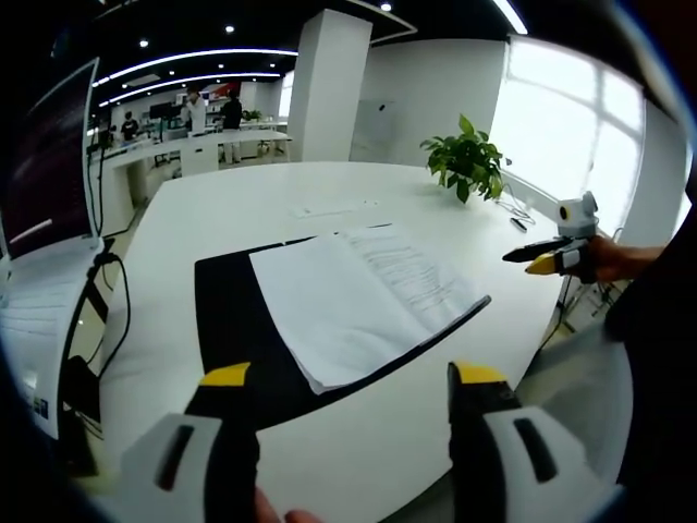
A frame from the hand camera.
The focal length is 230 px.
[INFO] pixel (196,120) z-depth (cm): 222
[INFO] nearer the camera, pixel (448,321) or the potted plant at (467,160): pixel (448,321)
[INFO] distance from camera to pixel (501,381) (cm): 7
